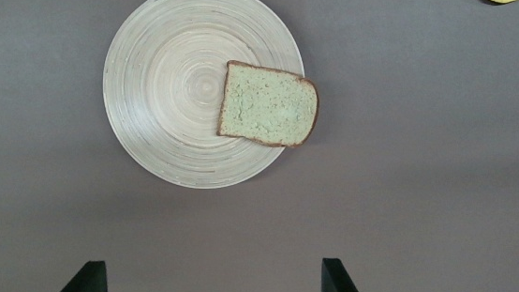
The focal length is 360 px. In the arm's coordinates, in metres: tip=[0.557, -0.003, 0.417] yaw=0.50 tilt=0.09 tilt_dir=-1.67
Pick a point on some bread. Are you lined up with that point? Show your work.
Bread: at (270, 105)
Where the gripper would land: (244, 129)
Gap right in the image ≈ 0.038 m
Gap up in the image ≈ 0.036 m
Image right, in the arm's axes = (cos(yaw), sin(yaw)) = (cos(0.50), sin(0.50)) = (0.878, 0.479)
Image up, in the arm's axes = (-sin(yaw), cos(yaw)) = (-0.479, 0.878)
Move = gap right * image right + gap up * image up = 0.038 * (0.878, 0.479) + 0.036 * (-0.479, 0.878) = (0.016, 0.050) m
Target = tip + move = (0.557, -0.003) + (0.016, 0.050) = (0.573, 0.047) m
Distance to move = sqrt(0.016^2 + 0.050^2) = 0.052 m
Lined up (within 0.02 m)? 0.052 >= 0.02, so no
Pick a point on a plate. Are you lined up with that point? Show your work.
Plate: at (170, 52)
Where the gripper would land: (244, 129)
Gap right in the image ≈ -0.111 m
Gap up in the image ≈ 0.118 m
Image right, in the arm's axes = (cos(yaw), sin(yaw)) = (cos(0.50), sin(0.50)) = (0.878, 0.479)
Image up, in the arm's axes = (-sin(yaw), cos(yaw)) = (-0.479, 0.878)
Move = gap right * image right + gap up * image up = -0.111 * (0.878, 0.479) + 0.118 * (-0.479, 0.878) = (-0.154, 0.050) m
Target = tip + move = (0.557, -0.003) + (-0.154, 0.050) = (0.403, 0.047) m
Distance to move = sqrt((-0.154)^2 + 0.050^2) = 0.162 m
Lined up (within 0.02 m)? 0.162 >= 0.02, so no
